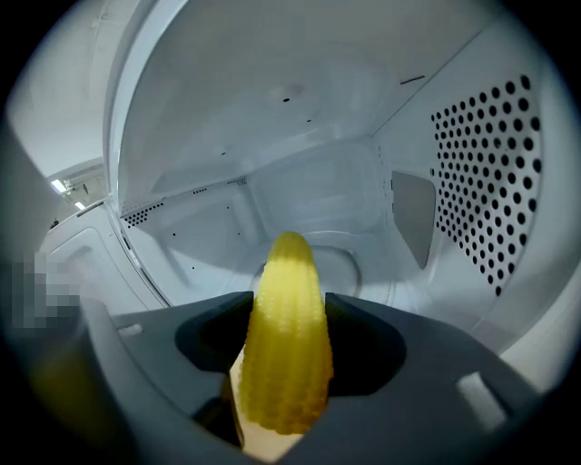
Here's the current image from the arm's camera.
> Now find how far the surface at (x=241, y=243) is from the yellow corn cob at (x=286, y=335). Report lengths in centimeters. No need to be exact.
Close to 27 centimetres.
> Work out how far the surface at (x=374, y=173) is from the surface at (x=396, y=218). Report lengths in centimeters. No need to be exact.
My estimate is 10 centimetres.
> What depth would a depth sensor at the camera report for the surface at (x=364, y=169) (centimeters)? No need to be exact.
Close to 21 centimetres.
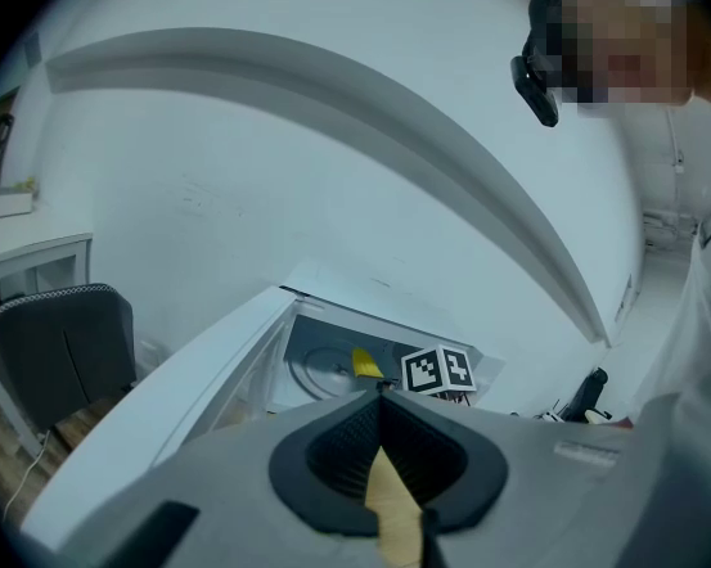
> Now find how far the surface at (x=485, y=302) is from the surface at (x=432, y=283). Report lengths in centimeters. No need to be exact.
Close to 31 centimetres.
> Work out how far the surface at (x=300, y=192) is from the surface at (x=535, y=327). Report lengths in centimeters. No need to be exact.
My estimate is 137 centimetres.
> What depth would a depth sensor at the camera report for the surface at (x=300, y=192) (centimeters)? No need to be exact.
Close to 55 centimetres.
